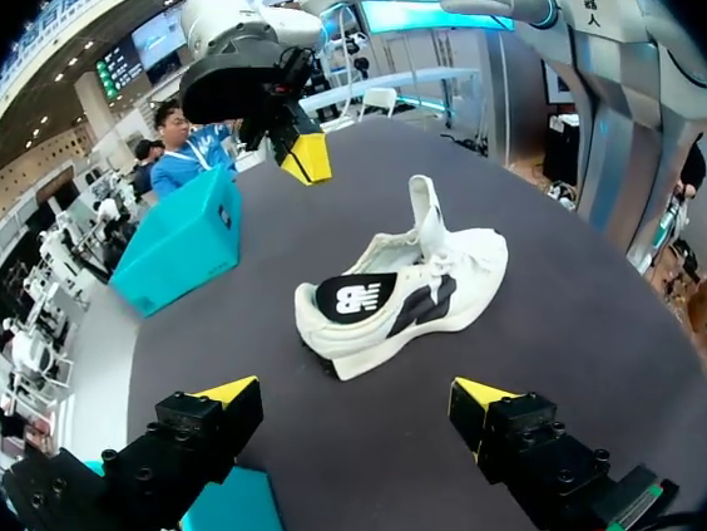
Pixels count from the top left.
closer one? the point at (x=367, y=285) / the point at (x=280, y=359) point at (x=367, y=285)
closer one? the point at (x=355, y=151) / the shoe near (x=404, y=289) shoe near (x=404, y=289)
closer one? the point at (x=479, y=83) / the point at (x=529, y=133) point at (x=529, y=133)
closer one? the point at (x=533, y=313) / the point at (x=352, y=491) point at (x=352, y=491)
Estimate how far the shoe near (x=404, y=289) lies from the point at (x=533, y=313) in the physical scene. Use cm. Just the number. 19.4
